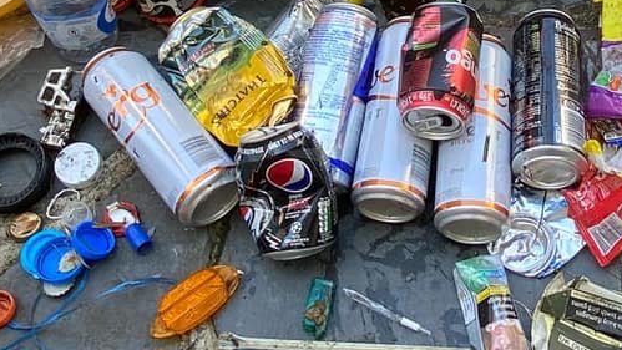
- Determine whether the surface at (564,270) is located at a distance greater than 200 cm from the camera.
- No.
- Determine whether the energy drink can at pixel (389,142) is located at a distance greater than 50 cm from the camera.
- Yes.
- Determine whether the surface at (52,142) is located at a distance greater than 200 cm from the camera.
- No.
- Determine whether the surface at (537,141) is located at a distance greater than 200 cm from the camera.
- No.
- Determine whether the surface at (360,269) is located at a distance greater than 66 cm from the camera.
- Yes.
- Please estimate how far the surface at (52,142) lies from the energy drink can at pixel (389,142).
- About 31.3 cm.
